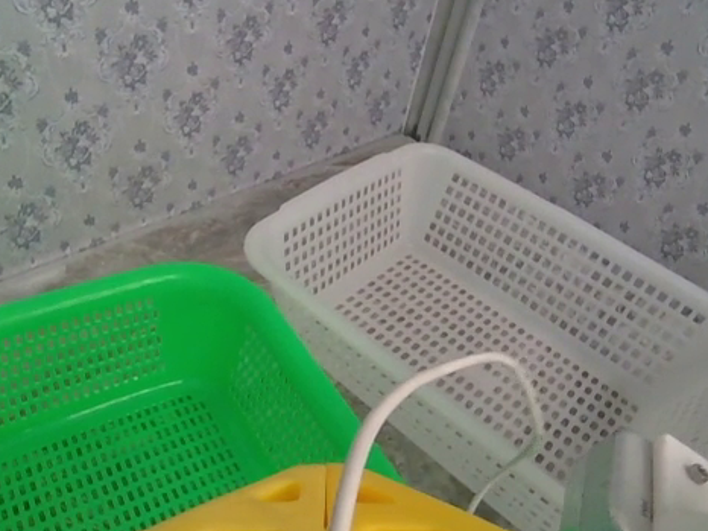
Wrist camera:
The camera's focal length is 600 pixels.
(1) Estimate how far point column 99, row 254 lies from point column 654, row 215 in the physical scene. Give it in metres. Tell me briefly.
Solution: approx 0.601 m
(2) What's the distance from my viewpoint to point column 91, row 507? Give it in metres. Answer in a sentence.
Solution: Its depth is about 0.370 m.
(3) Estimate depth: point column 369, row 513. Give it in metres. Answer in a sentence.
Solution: I'd say 0.073 m.
